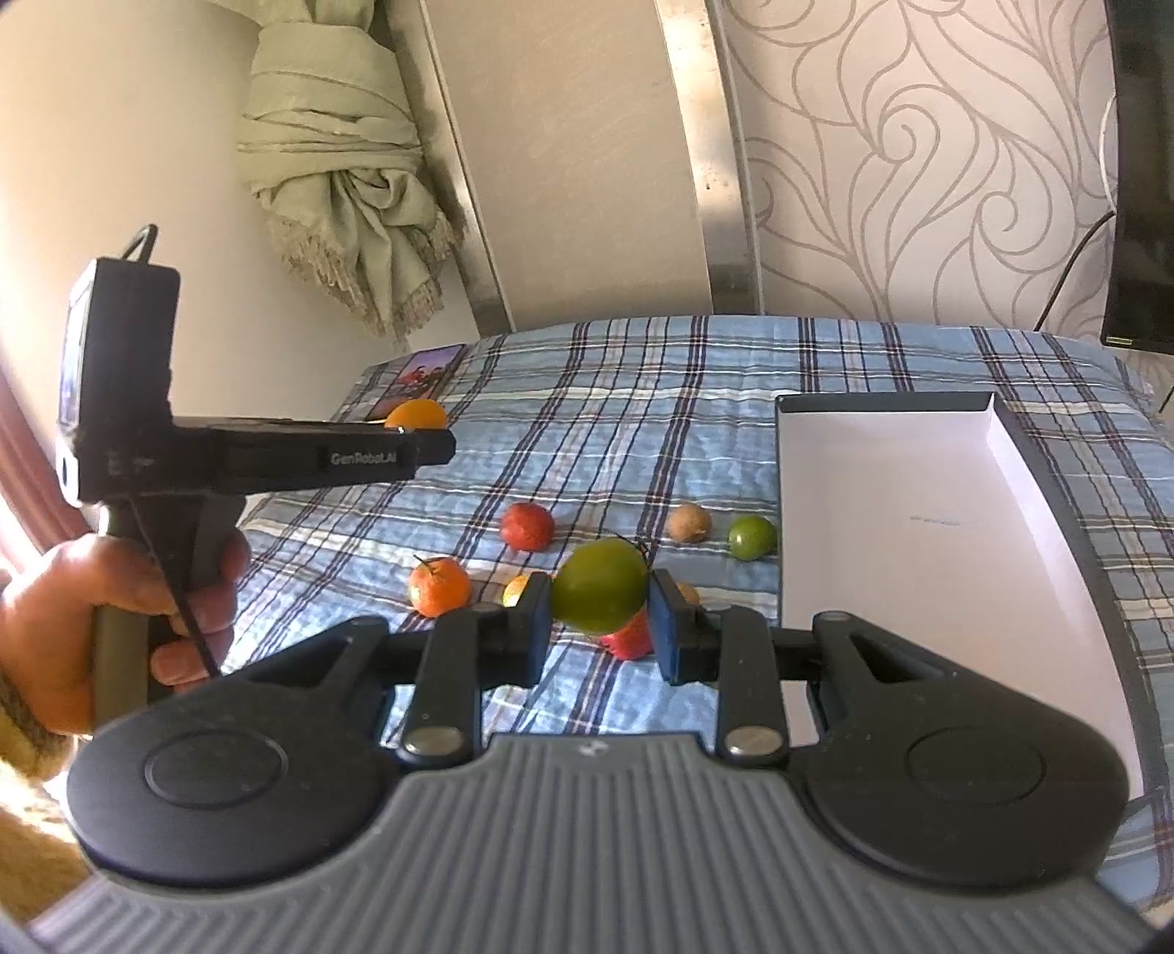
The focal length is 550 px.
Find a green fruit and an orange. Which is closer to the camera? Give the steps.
Green fruit: at (601, 588), depth ≈ 13.0 cm
Orange: at (422, 412), depth ≈ 27.9 cm
Compare the depths: 13.0 < 27.9
Closer: green fruit
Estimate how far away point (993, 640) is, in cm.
21.2
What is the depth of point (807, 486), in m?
0.339
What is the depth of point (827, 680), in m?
0.072
